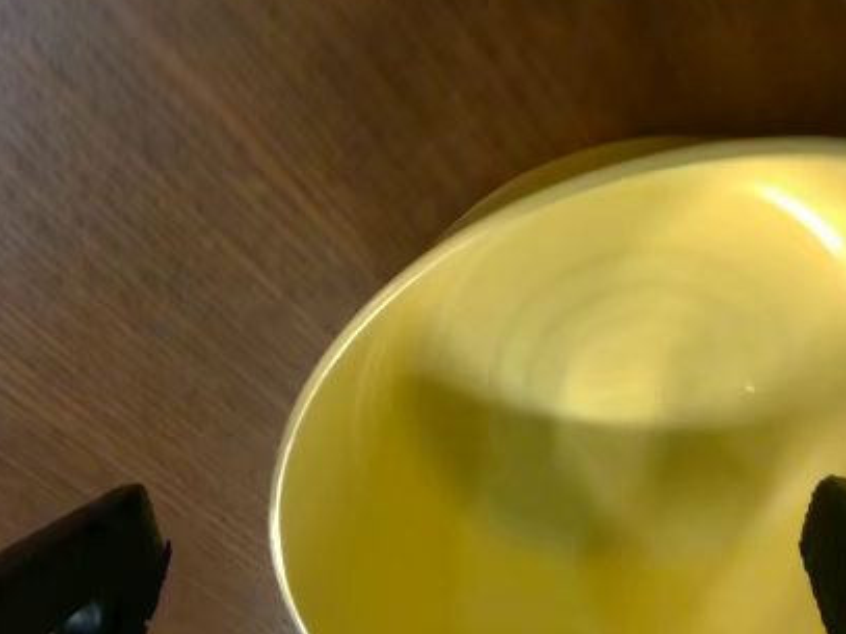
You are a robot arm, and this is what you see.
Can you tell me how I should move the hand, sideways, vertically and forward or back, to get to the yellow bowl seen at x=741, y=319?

4.9 centimeters to the right / 0.8 centimeters up / 4.3 centimeters forward

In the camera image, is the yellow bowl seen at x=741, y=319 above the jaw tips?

yes

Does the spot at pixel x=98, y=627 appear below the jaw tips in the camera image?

yes

